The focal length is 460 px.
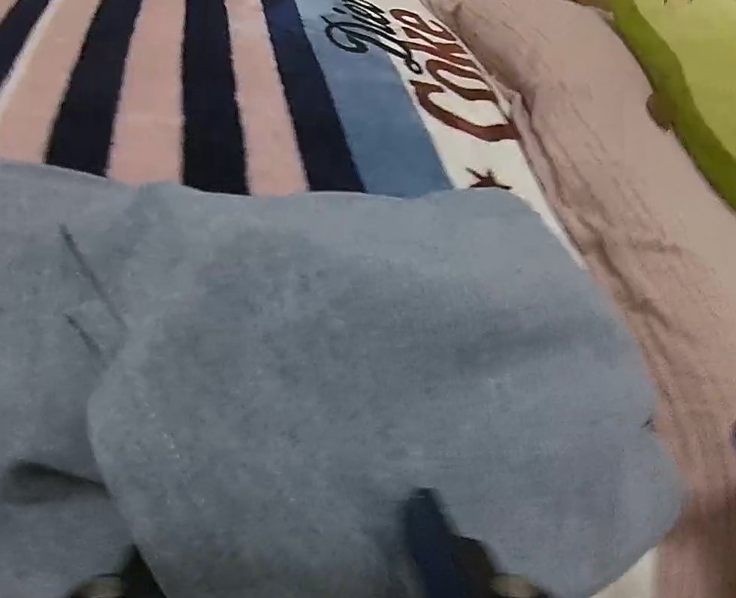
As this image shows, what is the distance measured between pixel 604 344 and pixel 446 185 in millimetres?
155

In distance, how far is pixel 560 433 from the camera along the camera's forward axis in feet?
0.43

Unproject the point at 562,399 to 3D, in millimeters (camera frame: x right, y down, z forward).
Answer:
(64, 30, 138)

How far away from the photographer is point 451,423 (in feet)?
0.41

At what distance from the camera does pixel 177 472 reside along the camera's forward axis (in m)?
0.09

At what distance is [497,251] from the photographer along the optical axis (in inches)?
6.80

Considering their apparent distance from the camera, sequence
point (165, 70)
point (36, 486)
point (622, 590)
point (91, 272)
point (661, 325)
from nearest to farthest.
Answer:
point (36, 486)
point (91, 272)
point (622, 590)
point (165, 70)
point (661, 325)

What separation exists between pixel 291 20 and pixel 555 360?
0.33m

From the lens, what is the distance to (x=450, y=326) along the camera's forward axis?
13.2 cm

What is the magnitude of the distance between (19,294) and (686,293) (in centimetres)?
35.3

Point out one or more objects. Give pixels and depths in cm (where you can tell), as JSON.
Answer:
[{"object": "blue-grey pants", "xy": [282, 354], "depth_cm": 11.0}, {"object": "striped blanket", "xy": [162, 61], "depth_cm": 23.7}, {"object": "pink pillow", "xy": [650, 234], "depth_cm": 28.5}, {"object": "avocado plush", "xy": [725, 92]}]

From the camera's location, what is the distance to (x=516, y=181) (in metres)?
0.32

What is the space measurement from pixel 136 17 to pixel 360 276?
28.7cm

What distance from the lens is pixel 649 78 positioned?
422 millimetres

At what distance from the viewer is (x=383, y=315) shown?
0.408 ft

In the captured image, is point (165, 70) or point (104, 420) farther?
point (165, 70)

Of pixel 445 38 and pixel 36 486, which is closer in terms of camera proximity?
pixel 36 486

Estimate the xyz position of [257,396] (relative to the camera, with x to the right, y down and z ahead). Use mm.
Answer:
(-26, 22, 103)
